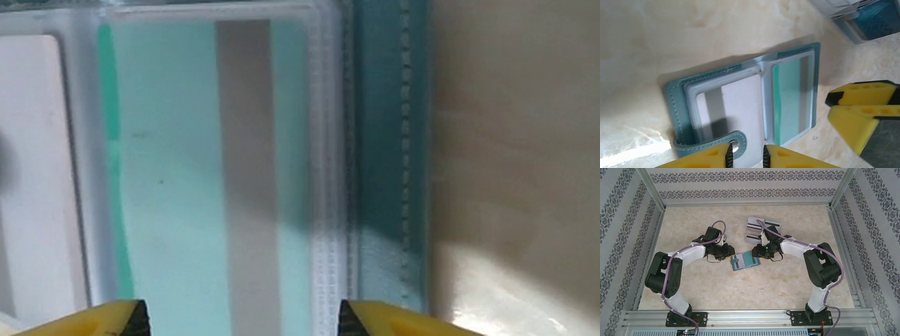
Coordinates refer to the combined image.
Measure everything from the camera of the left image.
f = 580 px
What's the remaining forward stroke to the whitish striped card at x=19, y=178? Estimated 6.7 centimeters.
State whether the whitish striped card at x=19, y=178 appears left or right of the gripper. Left, no doubt.
